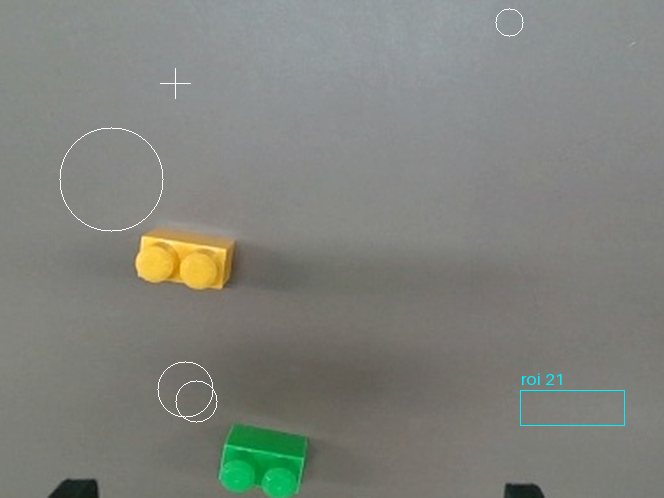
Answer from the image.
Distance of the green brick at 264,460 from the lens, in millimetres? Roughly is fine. 529mm
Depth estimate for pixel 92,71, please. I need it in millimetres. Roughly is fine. 512mm
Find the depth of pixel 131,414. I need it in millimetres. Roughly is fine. 563mm
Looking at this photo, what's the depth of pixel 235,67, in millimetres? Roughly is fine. 509mm
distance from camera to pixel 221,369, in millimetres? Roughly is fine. 554mm
